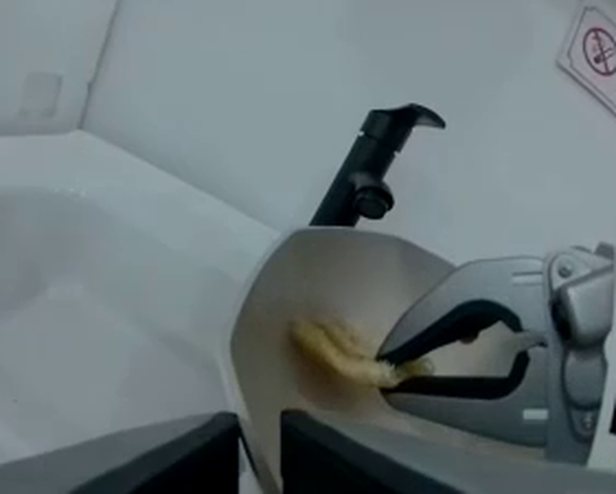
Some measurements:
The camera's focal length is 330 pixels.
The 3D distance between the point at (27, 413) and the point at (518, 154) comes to 21.8 inches.
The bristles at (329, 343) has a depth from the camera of 8.5 inches.
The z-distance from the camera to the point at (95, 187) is 11.0 inches.
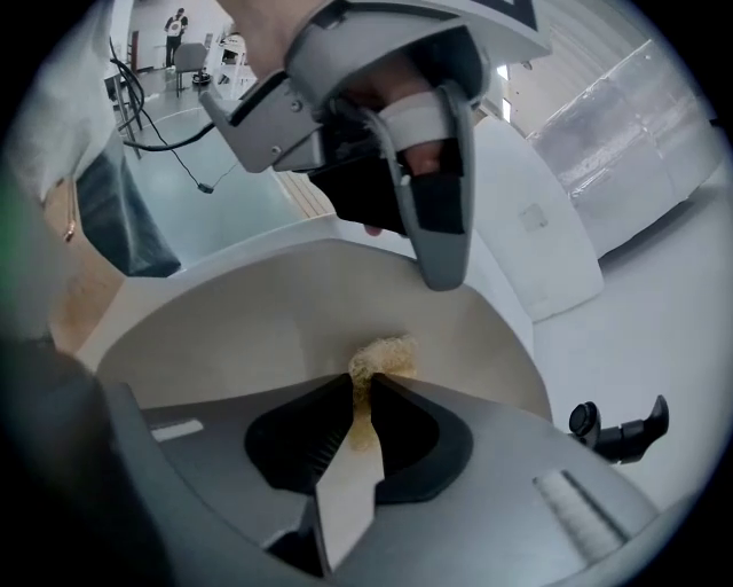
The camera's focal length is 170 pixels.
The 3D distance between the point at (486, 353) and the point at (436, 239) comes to 4.5 inches.
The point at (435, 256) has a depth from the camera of 4.0 inches.
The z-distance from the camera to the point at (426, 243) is 3.9 inches.
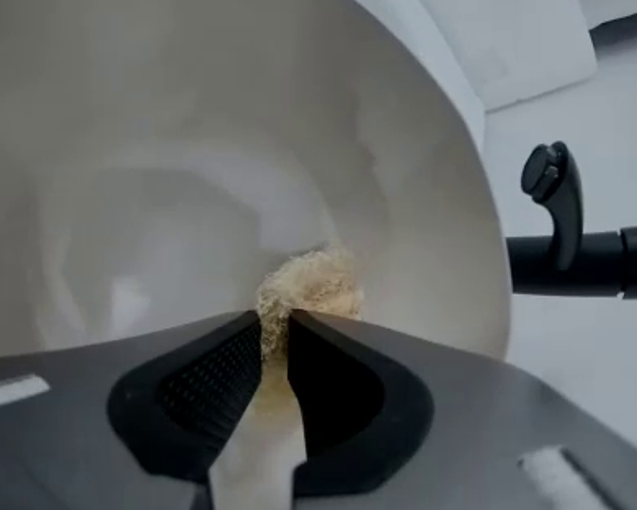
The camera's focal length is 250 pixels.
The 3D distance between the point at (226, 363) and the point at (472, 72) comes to 20.4 inches.
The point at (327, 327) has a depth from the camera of 3.9 inches.
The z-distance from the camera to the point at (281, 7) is 3.3 inches.
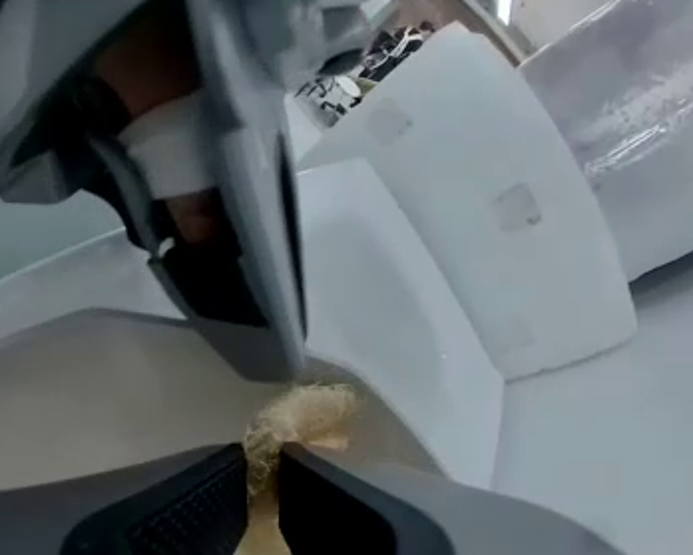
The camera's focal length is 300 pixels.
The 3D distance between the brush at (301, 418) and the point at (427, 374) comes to 9.8 inches.
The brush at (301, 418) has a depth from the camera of 4.3 inches.
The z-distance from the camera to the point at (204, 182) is 2.8 inches.
